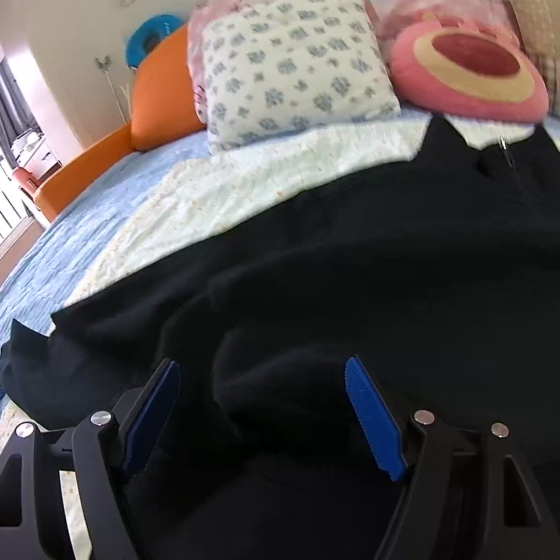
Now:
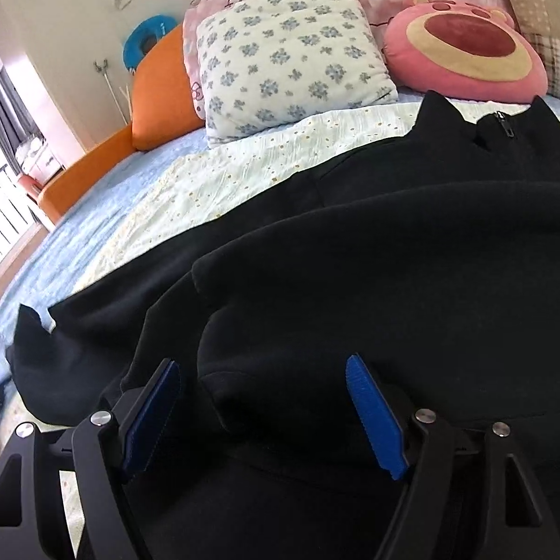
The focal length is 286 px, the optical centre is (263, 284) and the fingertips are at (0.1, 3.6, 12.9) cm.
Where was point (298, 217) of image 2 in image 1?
[305, 240]
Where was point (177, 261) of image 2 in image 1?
[187, 276]
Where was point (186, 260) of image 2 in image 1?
[196, 274]
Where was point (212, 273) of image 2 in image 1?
[226, 294]
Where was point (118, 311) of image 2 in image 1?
[126, 322]
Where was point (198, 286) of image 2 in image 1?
[215, 307]
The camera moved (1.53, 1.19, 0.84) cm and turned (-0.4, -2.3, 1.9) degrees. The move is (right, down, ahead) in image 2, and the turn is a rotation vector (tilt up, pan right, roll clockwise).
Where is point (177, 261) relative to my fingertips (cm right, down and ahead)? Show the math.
Match in image 1: (187, 276)
Lens distortion: small
With the camera's turn undone = (187, 276) rotated by (0.4, 2.3, -1.9) degrees = (199, 276)
Shift in x = 199 - 177 = 22 px
Pixels from centre = 199 - 263 = -64 px
Depth = (focal length * move right - pixels from centre * move ahead) / shift = (286 * 1.53 - (-64) * 0.84) / 22 = (437.58 - (-53.76)) / 22 = 491.34 / 22 = 22.3 cm
Right of the camera ≈ -7.0 cm
Down from the camera ≈ -1.9 cm
From the fingertips = (right, down, depth) - fingertips = (-7.0, -1.9, 22.3) - (0.1, 3.6, 12.9) = (-7.1, -5.5, 9.4) cm
If I closed now, would that point be between the fingertips? no
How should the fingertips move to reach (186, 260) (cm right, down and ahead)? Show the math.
Match in image 1: (196, 274)
Lens distortion: small
With the camera's turn undone = (196, 274) rotated by (0.4, 2.3, -1.9) degrees = (208, 274)
Shift in x = 208 - 186 = 22 px
Pixels from centre = 208 - 263 = -55 px
Depth = (focal length * move right - pixels from centre * move ahead) / shift = (286 * 1.53 - (-55) * 0.84) / 22 = (437.58 - (-46.2)) / 22 = 483.78 / 22 = 22.0 cm
Right of the camera ≈ -6.1 cm
Down from the camera ≈ -1.9 cm
From the fingertips = (right, down, depth) - fingertips = (-6.1, -1.9, 22.0) - (0.1, 3.6, 12.9) = (-6.2, -5.5, 9.1) cm
If I closed now, would that point be between the fingertips? no
